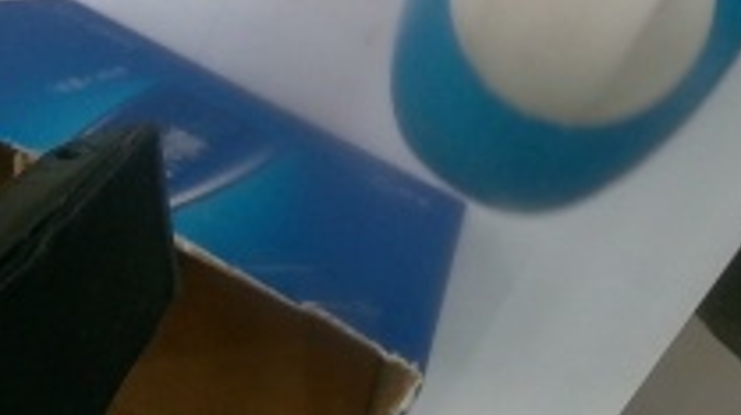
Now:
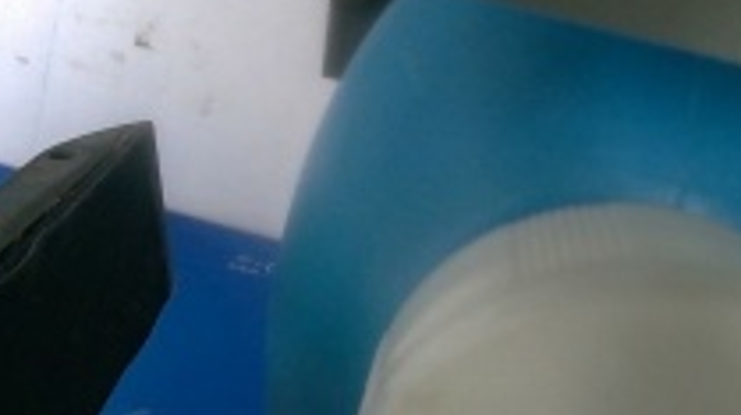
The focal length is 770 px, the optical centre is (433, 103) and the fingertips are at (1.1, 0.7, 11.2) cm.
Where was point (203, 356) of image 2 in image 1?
[353, 242]
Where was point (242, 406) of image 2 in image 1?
[391, 288]
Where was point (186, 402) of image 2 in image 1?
[344, 270]
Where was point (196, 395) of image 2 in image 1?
[350, 269]
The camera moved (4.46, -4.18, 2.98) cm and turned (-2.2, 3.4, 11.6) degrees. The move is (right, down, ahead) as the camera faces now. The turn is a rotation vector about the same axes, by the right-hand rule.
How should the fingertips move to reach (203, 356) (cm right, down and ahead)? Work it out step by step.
Match in image 1: (353, 242)
Lens distortion: small
Without the rotation = (353, 242) rotated by (2.2, -3.4, -11.6) degrees = (334, 231)
Shift in x = 334 - 203 = 131 px
Pixels from centre = 334 - 433 = -99 px
Depth = (focal length × move right - pixels from centre × move ahead) / shift = (770 × 4.46 - (-99) × 2.98) / 131 = (3434.2 - (-295.02)) / 131 = 3729.22 / 131 = 28.5 cm
Right of the camera = (x - centre x) × depth / focal length = (203 - 433) × 28.5 / 770 = -8.5 cm
Down from the camera = (y - centre y) × depth / focal length = (356 - 103) × 28.5 / 770 = 9.4 cm
Offset = (right, down, depth) - fingertips = (-8.5, 9.4, 28.5) - (1.1, 0.7, 11.2) = (-9.6, 8.7, 17.3) cm
Would closing now pinch that exact spot? no
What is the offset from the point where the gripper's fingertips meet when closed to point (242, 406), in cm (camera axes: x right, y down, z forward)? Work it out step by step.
Match in image 1: (391, 288)
Lens distortion: small
Without the rotation = (391, 288) rotated by (2.2, -3.4, -11.6) degrees = (381, 267)
Shift in x = 381 - 242 = 139 px
Pixels from centre = 381 - 433 = -52 px
Depth = (focal length × move right - pixels from centre × move ahead) / shift = (770 × 4.46 - (-52) × 2.98) / 139 = (3434.2 - (-154.96)) / 139 = 3589.16 / 139 = 25.8 cm
Right of the camera = (x - centre x) × depth / focal length = (242 - 433) × 25.8 / 770 = -6.4 cm
Down from the camera = (y - centre y) × depth / focal length = (406 - 103) × 25.8 / 770 = 10.2 cm
Offset = (right, down, depth) - fingertips = (-6.4, 10.2, 25.8) - (1.1, 0.7, 11.2) = (-7.5, 9.5, 14.6) cm
Would closing now pinch that exact spot? no
